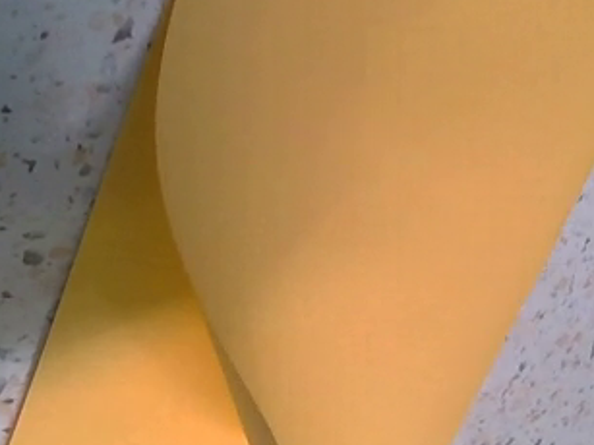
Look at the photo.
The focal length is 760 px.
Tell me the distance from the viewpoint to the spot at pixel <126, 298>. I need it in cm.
Approx. 11.0 centimeters
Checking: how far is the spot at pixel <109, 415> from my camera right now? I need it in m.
Approx. 0.117 meters
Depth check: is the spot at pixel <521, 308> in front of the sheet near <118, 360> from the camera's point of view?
No
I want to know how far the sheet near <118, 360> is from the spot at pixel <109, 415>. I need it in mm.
Approx. 10 millimeters
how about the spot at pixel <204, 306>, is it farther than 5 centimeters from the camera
Yes
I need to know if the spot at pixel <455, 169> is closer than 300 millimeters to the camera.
Yes
